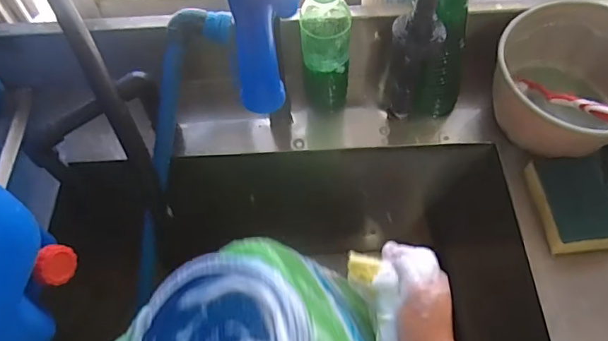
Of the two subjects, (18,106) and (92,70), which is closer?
(92,70)

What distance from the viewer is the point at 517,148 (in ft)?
1.876

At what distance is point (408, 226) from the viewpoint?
0.881m

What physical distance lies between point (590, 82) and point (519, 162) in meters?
0.140

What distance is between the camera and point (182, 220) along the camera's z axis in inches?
30.95

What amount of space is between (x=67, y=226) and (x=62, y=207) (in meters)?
0.027

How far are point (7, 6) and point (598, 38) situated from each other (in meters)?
0.763

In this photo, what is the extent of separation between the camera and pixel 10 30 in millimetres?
581

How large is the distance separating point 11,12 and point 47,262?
415 millimetres

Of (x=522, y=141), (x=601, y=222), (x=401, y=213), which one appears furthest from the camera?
(x=401, y=213)

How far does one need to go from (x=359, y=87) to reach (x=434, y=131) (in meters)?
0.114

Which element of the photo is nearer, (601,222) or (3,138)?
(601,222)

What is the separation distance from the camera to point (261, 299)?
1.092 feet

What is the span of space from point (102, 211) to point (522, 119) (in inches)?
20.77

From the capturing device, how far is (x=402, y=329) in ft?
1.356

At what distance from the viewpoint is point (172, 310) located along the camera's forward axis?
35.4 cm

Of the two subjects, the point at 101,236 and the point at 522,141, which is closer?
the point at 522,141

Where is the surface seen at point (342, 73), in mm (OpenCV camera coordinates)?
(45, -115, 569)

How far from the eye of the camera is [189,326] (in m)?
0.345

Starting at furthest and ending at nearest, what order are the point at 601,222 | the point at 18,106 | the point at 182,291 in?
the point at 18,106
the point at 601,222
the point at 182,291

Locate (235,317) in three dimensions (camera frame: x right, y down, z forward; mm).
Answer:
(-46, 97, 336)

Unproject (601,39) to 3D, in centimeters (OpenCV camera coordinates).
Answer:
(34.5, -15.2, 55.7)

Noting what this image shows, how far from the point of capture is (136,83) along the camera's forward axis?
54.9 centimetres
